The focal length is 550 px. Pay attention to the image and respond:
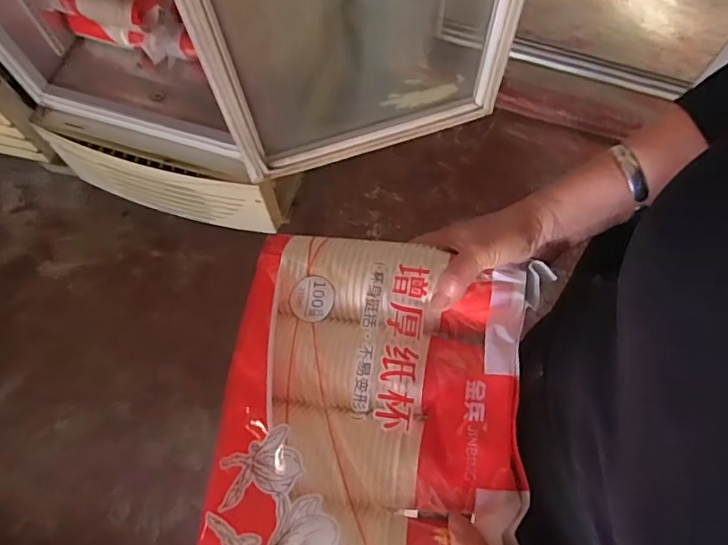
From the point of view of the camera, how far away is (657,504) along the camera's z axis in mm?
207

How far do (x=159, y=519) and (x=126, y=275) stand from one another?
588 millimetres

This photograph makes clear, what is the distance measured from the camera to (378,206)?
4.770ft

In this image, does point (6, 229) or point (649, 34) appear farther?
point (649, 34)

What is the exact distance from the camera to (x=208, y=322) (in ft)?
4.584

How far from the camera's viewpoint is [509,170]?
1478 mm

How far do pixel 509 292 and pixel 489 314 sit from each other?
0.073ft

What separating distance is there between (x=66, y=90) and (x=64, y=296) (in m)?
0.501

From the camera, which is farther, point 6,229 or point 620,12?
point 620,12

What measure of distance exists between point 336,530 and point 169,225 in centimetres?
118.6

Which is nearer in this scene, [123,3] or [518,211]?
[518,211]

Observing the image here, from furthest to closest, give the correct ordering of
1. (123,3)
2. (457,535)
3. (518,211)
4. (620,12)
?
(620,12) > (123,3) > (518,211) > (457,535)

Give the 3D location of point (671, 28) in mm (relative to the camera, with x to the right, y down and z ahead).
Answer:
(894, -705, 1589)

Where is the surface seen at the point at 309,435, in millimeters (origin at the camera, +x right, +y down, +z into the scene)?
(-43, 131, 434)

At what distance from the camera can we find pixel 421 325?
41.1cm

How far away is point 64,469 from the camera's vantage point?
4.068 feet

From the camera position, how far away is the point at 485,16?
5.194 ft

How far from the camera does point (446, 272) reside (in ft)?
1.325

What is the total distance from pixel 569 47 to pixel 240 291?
115.1cm

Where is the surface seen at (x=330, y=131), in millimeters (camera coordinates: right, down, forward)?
(-65, -279, 1102)

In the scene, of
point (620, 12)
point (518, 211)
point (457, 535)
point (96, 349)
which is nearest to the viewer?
point (457, 535)

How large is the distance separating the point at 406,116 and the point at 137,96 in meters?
0.557

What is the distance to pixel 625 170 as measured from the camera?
397 millimetres
